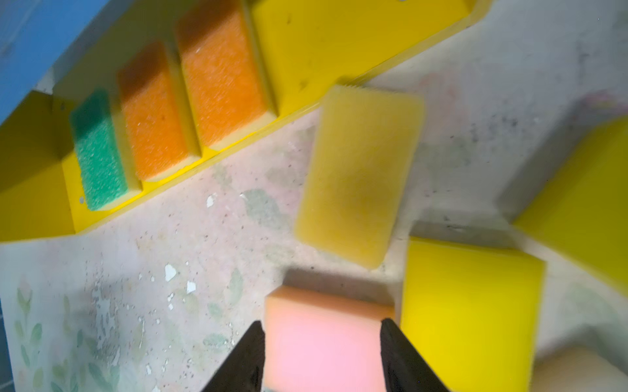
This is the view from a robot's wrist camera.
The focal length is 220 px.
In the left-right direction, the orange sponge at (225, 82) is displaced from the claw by 75 mm left.
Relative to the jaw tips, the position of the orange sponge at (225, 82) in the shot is higher.
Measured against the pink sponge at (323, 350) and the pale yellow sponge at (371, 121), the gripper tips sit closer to the pink sponge.
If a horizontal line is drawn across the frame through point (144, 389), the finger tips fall above it.
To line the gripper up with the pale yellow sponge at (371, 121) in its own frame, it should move 38 mm right and 67 mm up.
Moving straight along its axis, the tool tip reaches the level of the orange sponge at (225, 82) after 145 mm.
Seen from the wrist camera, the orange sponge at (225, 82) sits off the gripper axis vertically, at 90 mm up.
